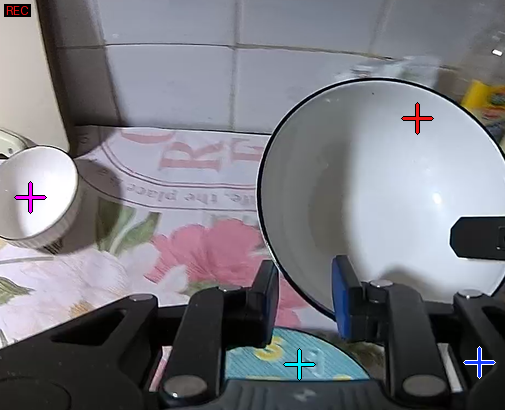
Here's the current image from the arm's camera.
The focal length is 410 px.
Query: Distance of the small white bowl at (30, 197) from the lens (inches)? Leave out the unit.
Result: 17.1
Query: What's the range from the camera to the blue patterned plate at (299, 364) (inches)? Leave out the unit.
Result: 13.3
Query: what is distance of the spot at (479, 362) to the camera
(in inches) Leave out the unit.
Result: 2.7
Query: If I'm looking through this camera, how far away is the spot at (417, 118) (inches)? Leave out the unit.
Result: 7.2
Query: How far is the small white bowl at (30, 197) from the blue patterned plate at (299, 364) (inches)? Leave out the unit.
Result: 13.7
